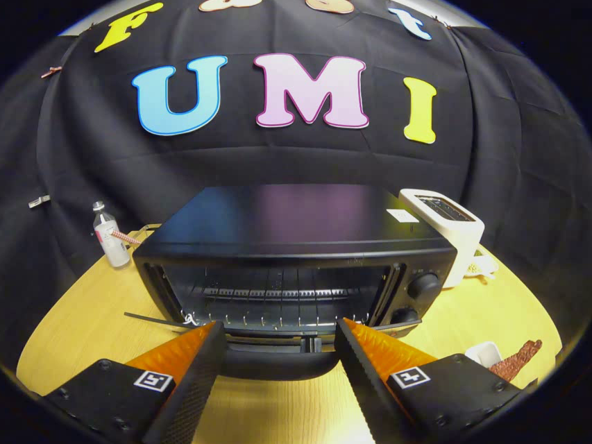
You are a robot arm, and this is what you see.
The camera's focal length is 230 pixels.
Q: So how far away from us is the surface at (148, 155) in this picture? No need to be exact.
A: Its depth is about 56 cm.
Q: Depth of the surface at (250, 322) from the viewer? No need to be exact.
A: Maybe 26 cm.
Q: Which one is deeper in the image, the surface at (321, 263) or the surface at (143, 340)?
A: The surface at (143, 340), I'd say.
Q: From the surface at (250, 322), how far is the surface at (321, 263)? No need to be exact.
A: ~16 cm
